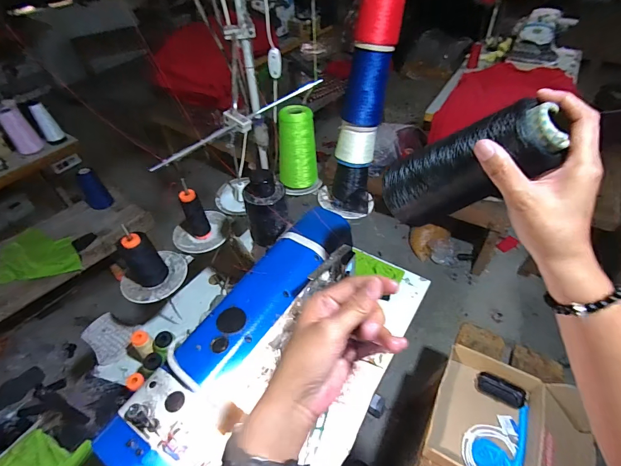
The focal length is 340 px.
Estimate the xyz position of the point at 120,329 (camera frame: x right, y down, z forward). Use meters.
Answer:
(-0.463, 0.235, 0.830)

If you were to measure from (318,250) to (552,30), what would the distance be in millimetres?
1728

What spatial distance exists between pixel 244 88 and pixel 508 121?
59.4 centimetres

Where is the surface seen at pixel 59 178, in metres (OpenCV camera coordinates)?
(-1.249, -0.274, 1.700)

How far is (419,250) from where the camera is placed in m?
1.860

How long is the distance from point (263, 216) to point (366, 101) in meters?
0.285

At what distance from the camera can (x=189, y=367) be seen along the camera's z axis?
1.429ft

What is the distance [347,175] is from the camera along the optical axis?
71.3 cm

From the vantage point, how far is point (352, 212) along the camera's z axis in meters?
0.741

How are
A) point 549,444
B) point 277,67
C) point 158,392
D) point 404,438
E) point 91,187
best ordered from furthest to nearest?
point 91,187
point 404,438
point 549,444
point 277,67
point 158,392

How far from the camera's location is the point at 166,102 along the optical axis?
2224 mm

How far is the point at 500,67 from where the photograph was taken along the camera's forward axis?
1.536m

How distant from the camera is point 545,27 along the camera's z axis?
155.2 cm

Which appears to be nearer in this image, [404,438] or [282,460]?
[282,460]

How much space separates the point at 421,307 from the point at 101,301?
1.595 meters

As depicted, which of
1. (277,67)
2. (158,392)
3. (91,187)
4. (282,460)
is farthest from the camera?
(91,187)

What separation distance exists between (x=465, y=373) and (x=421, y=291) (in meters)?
0.252

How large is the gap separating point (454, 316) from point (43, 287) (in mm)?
1733

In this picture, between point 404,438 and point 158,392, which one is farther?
point 404,438

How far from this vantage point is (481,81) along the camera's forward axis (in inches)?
62.61

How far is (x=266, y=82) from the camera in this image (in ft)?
8.225

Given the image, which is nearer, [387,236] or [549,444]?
[549,444]

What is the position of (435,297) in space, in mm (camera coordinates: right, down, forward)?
(594, 309, 1626)
